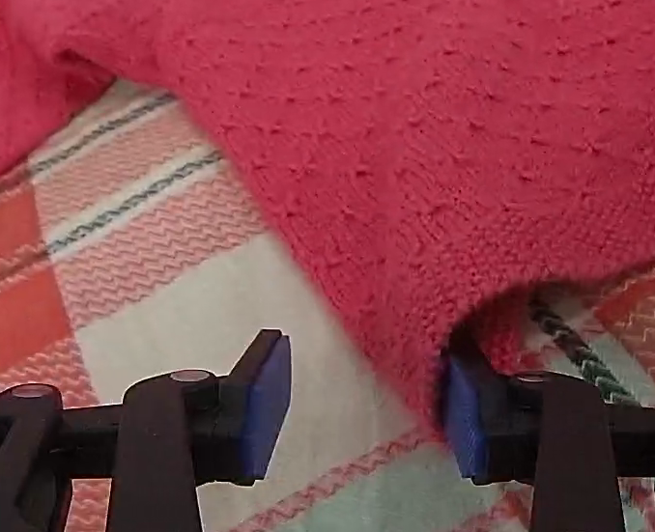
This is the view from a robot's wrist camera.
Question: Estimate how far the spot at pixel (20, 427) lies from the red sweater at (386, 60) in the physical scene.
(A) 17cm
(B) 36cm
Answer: (A)

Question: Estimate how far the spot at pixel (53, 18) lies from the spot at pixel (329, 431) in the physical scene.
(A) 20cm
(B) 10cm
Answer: (A)

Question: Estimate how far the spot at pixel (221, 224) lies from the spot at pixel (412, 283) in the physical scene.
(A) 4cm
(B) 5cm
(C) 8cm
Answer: (C)

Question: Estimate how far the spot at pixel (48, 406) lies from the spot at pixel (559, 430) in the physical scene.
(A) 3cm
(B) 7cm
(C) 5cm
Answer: (B)

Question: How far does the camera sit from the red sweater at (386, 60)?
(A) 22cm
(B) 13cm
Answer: (A)

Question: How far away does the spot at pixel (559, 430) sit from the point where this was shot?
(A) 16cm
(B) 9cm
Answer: (B)

